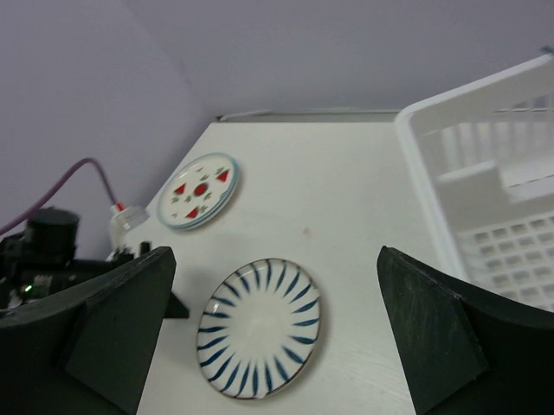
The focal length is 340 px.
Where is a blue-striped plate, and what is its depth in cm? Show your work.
Location: (258, 330)
Edge pixels: (232, 396), (286, 261)
Size in the image = √((286 - 232)² + (396 - 261)²) = 145 px
Physical size ≈ 20.0 cm
Distance from the camera = focal length · physical size / size in the image = 340 · 20.0 / 145 = 46.9 cm
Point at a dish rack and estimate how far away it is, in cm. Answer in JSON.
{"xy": [478, 140], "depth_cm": 41.4}
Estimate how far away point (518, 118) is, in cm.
39.6
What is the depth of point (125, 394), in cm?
10.3
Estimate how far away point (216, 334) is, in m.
0.513
